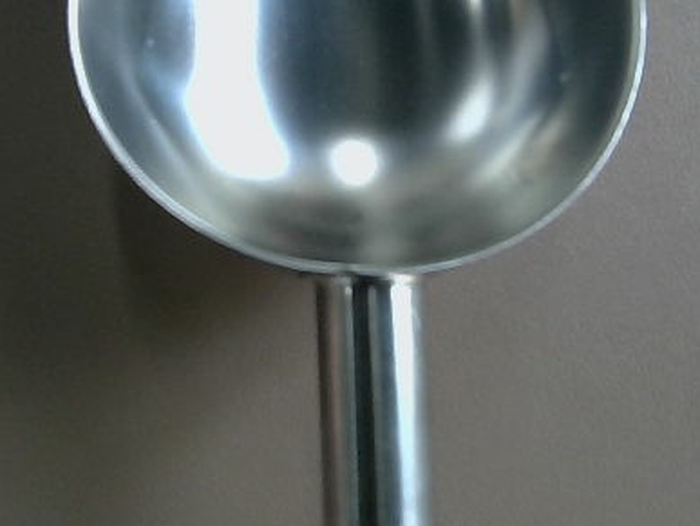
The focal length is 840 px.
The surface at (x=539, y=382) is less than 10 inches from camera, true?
Yes
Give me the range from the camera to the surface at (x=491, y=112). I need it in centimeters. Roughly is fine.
The camera is 14 centimeters from the surface at (x=491, y=112).
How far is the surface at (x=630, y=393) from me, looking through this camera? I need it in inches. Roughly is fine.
Looks like 7 inches.
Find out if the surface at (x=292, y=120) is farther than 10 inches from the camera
No
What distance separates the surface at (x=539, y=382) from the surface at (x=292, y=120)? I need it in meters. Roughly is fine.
~0.09 meters
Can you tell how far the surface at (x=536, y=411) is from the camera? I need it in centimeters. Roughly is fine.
I'd estimate 19 centimeters.
